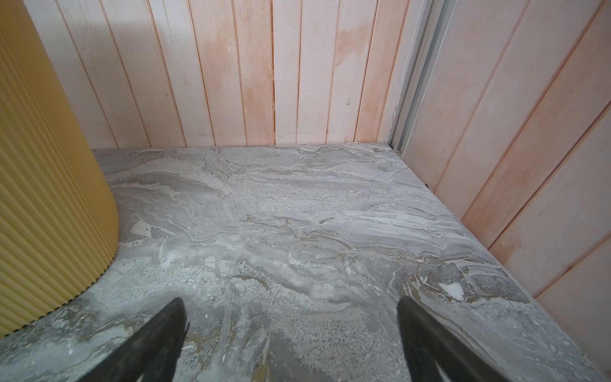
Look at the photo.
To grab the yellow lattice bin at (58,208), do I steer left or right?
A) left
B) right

A) left

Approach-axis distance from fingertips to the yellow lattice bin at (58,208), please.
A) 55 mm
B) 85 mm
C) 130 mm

B) 85 mm

